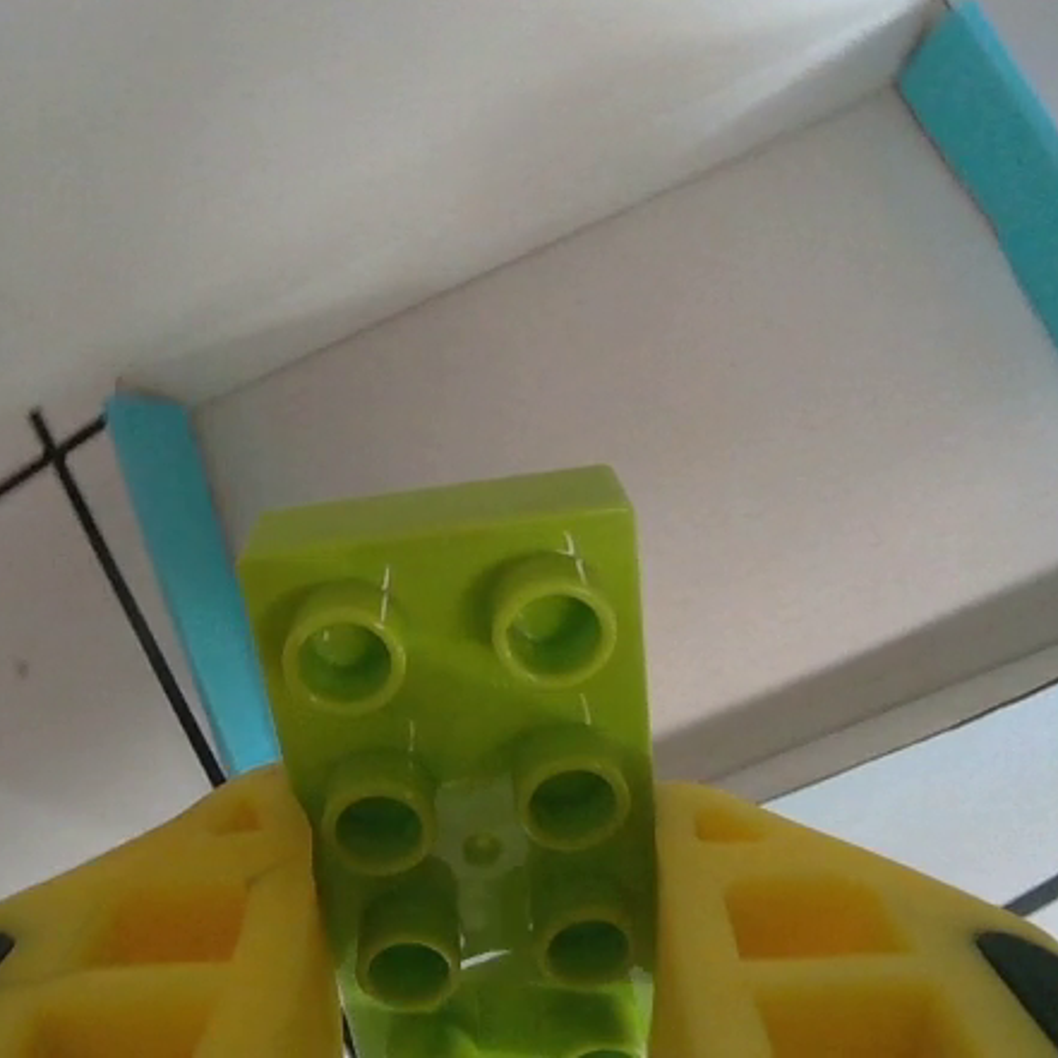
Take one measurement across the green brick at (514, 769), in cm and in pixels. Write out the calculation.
Physical size ≈ 3.1 cm
Endpoints: (295, 788), (649, 758)
Size in the image = √((649 - 295)² + (788 - 758)²) = 355 px
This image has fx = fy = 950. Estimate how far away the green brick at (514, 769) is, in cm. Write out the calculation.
Depth = focal length × physical size / size in the image = 950 × 3.1 / 355 = 8.3 cm
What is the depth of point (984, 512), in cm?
20.3
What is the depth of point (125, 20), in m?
0.13
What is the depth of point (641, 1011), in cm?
9.0
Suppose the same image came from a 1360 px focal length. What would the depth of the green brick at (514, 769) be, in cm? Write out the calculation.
Depth = focal length × physical size / size in the image = 1360 × 3.1 / 355 = 11.9 cm
